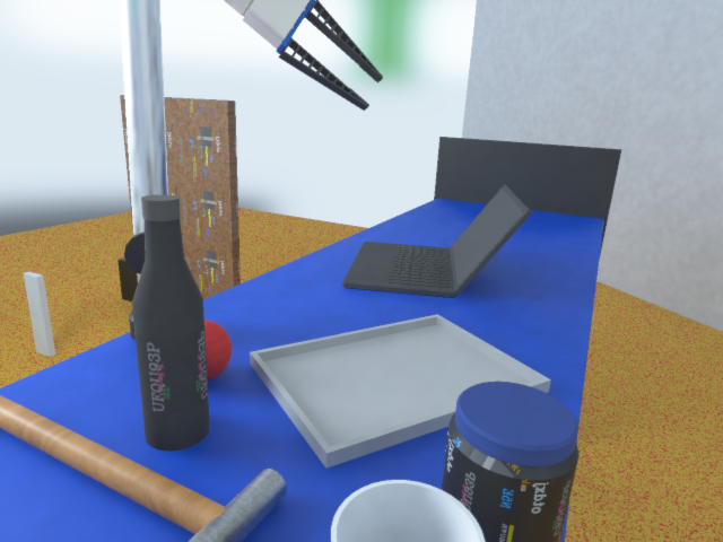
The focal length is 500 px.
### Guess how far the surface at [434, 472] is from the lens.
45.5 centimetres.

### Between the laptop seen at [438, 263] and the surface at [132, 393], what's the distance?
65.5 centimetres.

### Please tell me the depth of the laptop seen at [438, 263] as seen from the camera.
103.9 centimetres.

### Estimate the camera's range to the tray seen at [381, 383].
59.3 centimetres.

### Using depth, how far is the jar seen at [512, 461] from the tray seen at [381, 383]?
30.3 centimetres.

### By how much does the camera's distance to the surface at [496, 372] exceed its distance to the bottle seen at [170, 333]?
20.2 centimetres.

